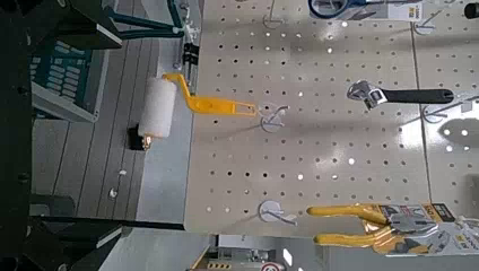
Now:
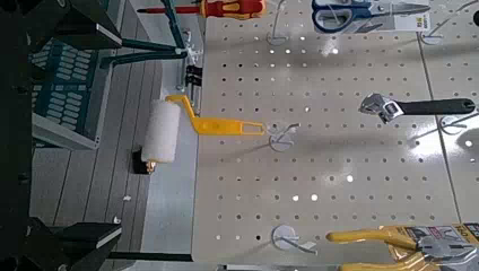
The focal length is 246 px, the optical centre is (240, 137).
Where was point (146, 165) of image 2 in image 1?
[142, 141]
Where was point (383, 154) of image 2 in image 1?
[367, 139]
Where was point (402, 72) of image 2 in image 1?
[393, 61]
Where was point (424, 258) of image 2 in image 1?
[391, 231]
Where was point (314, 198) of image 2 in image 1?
[300, 177]
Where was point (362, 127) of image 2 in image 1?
[349, 112]
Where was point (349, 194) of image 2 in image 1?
[332, 175]
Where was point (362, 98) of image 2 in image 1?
[349, 85]
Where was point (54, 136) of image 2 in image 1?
[55, 107]
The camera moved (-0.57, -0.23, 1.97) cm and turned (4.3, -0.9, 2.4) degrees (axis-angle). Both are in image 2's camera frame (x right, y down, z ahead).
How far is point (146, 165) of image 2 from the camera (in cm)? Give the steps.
In image 1: (142, 141)
Lens distortion: small
With the camera's turn undone = (142, 141) rotated by (-4.3, 0.9, -2.4) degrees = (147, 163)
Parallax in y = 163 − 165 = -2 px, too small to triangulate
Depth ≈ 82.9 cm
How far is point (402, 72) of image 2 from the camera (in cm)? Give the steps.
In image 1: (393, 61)
Lens distortion: small
With the camera's turn undone = (393, 61) rotated by (-4.3, 0.9, -2.4) degrees = (392, 74)
Parallax in x = 392 − 402 = -10 px
Pixels from centre = 392 − 240 = 152 px
Depth = (focal length × move right − pixels from centre × move ahead) ÷ parallax = (246 × (-0.57) − 152 × 1.97) ÷ (-10) = (-140.22 − 299.44) ÷ (-10) = -439.66 ÷ (-10) = 44.0 cm
